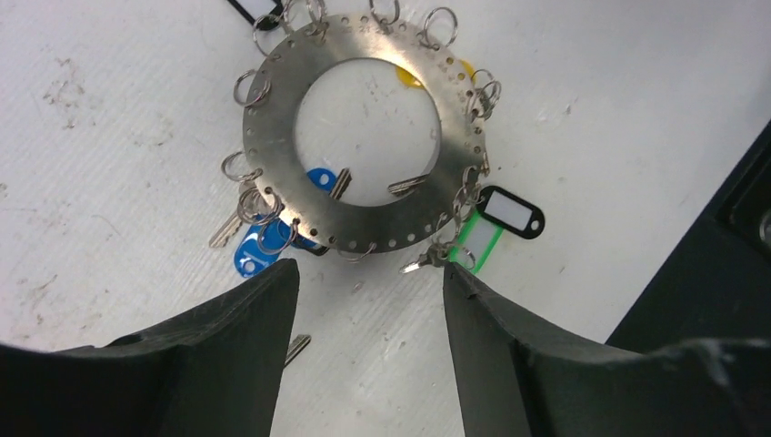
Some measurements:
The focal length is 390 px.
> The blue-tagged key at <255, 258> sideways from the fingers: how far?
0.070 meters to the left
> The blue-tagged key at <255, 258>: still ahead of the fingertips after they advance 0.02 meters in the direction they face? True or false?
True
